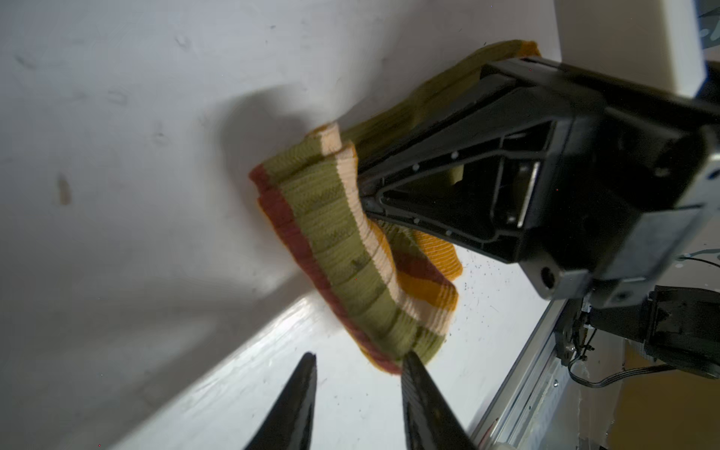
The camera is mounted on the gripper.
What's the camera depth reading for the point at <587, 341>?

43.6 cm

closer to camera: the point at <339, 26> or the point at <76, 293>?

the point at <76, 293>

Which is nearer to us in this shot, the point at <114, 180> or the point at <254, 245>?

the point at <114, 180>

